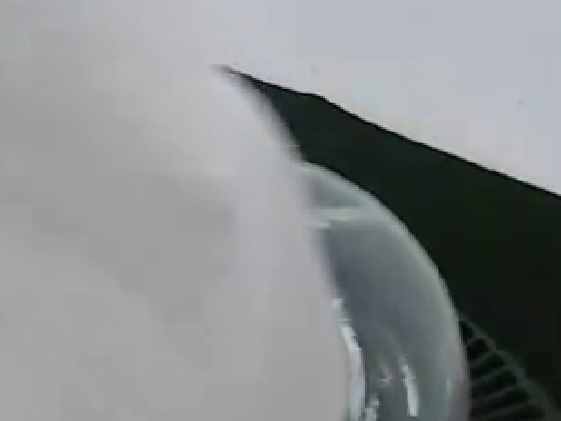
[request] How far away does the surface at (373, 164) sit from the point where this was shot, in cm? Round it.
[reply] ~31 centimeters
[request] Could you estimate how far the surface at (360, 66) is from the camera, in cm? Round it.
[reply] ~35 centimeters
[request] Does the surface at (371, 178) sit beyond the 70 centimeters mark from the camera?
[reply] no
